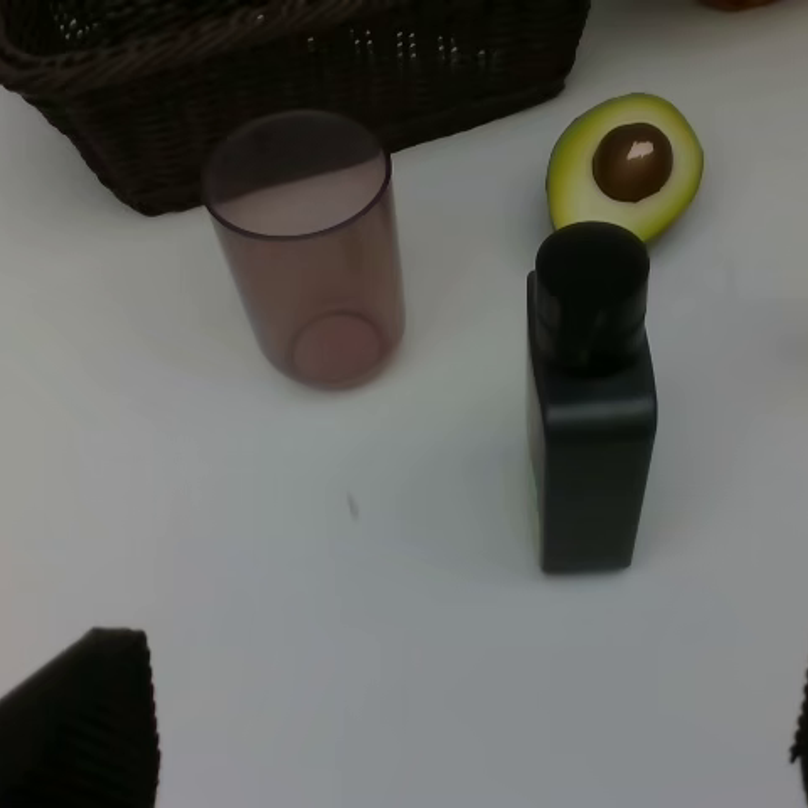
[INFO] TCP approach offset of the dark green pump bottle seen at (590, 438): 16.8 centimeters
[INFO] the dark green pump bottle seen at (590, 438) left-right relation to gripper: Right
